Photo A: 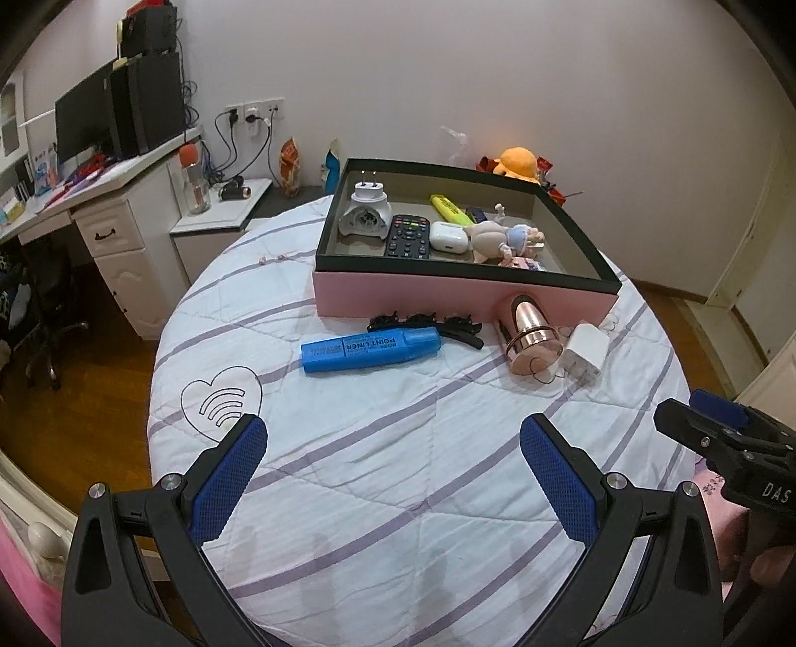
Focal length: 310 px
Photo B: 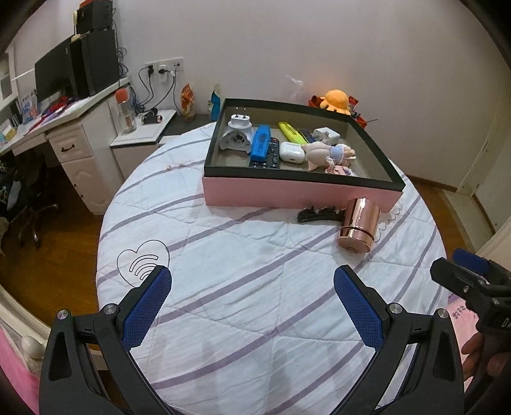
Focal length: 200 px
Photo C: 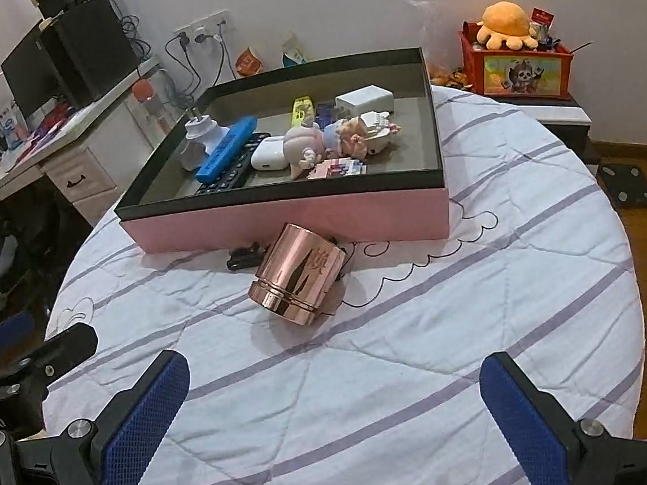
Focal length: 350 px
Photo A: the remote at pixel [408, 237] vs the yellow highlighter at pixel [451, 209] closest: the remote
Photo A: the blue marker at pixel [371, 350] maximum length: 10.3 cm
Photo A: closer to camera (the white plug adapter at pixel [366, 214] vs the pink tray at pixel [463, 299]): the pink tray
